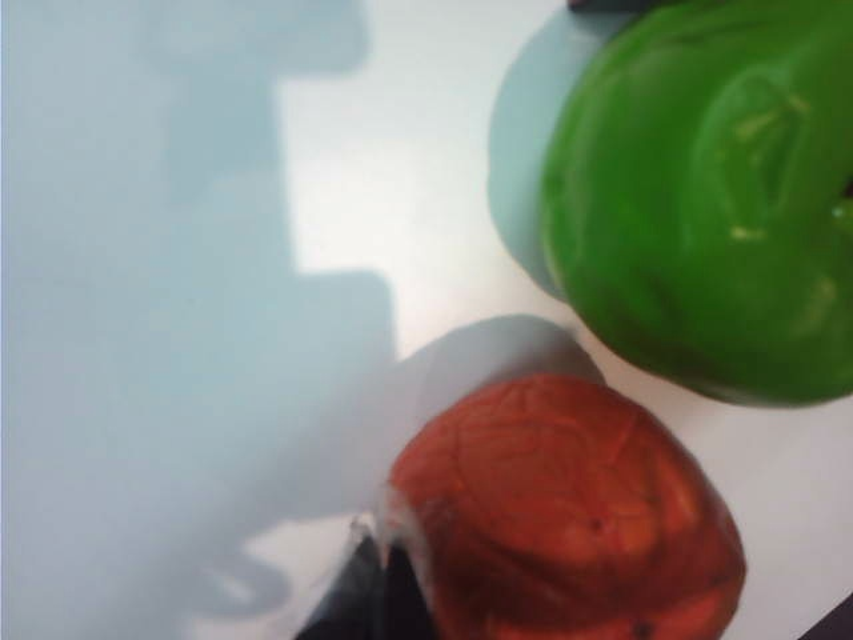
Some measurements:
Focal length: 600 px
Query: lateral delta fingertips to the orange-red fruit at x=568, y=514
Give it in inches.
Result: right 1.3in
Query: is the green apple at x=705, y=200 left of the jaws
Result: no
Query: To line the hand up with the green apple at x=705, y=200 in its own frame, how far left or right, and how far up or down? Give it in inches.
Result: right 1.9in; up 2.1in
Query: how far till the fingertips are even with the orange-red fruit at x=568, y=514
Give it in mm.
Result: 14mm
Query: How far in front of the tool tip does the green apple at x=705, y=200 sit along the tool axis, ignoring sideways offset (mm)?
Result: 19mm
